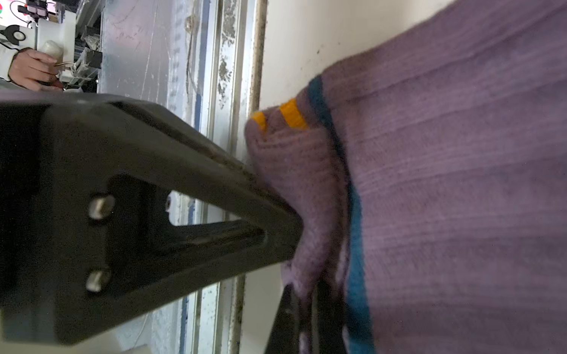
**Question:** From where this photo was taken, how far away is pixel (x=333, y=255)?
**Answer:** Approx. 95 millimeters.

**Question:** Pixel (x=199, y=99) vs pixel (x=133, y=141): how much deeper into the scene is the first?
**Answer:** Approx. 112 millimeters.

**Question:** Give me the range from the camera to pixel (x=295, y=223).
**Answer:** Approx. 96 millimeters.

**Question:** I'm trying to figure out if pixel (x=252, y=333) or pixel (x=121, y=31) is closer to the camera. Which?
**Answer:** Pixel (x=252, y=333).

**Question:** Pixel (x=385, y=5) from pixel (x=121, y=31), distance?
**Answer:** Approx. 435 millimeters.

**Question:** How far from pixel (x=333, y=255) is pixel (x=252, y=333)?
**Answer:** Approx. 82 millimeters.

